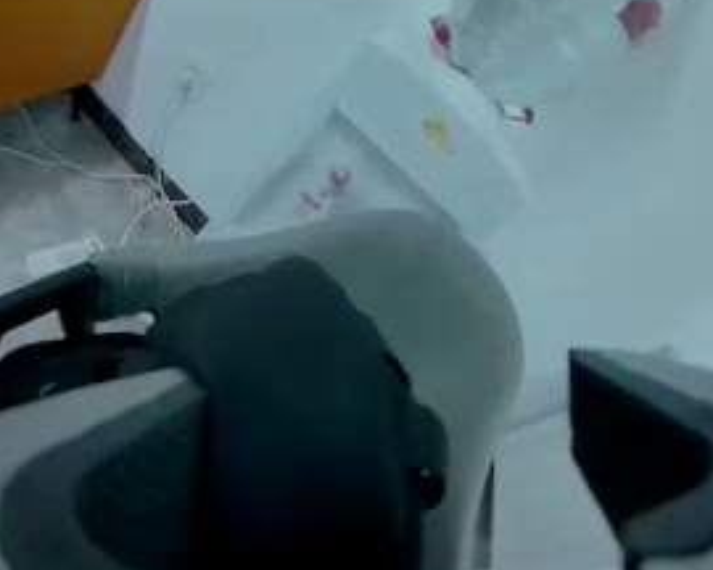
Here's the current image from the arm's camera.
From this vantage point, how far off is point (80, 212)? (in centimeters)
~96.7 cm
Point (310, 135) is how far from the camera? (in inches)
~20.9 in
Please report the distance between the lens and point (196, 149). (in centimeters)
~99.3 cm
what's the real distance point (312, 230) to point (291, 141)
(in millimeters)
~188 mm
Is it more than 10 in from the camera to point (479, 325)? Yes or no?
yes
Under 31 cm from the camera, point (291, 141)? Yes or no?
no
